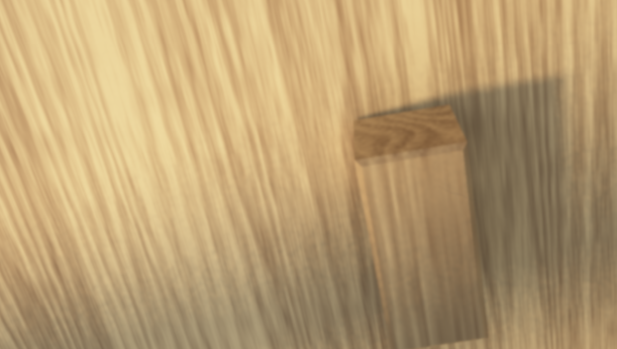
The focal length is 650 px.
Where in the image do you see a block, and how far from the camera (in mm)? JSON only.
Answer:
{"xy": [422, 226], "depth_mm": 151}

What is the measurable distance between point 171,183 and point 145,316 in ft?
0.153

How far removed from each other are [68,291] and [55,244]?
0.052 feet

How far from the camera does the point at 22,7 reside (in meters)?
0.163

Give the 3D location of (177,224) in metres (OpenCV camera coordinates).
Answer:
(-0.037, 0.014, 0.187)

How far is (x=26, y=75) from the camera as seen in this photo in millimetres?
171

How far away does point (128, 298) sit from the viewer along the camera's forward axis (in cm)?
19.8

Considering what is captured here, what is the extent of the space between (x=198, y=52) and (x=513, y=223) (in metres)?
0.098

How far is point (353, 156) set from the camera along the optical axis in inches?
6.92

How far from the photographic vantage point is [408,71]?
165 mm

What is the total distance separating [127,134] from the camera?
176 mm

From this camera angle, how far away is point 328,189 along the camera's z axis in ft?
0.591

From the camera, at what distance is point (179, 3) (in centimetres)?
16.1

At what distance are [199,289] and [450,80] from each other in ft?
0.312

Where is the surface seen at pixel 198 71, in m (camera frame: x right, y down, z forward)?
(-0.028, -0.026, 0.168)

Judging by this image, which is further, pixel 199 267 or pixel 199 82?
pixel 199 267
